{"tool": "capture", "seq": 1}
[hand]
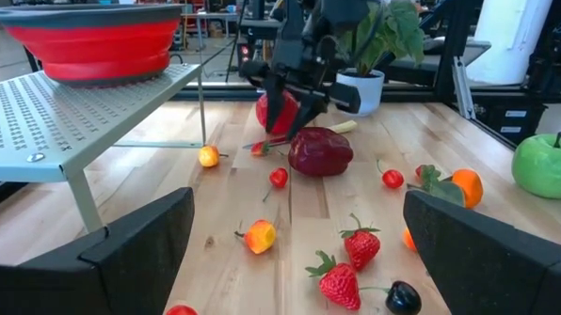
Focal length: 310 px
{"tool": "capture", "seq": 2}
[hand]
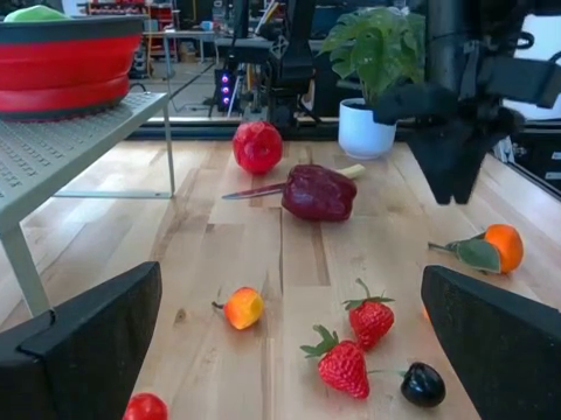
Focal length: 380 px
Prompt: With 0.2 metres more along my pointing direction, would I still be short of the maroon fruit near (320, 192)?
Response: yes

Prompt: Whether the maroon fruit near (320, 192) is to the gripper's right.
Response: yes

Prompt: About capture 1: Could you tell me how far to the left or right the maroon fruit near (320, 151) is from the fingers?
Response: right by 0.054 metres

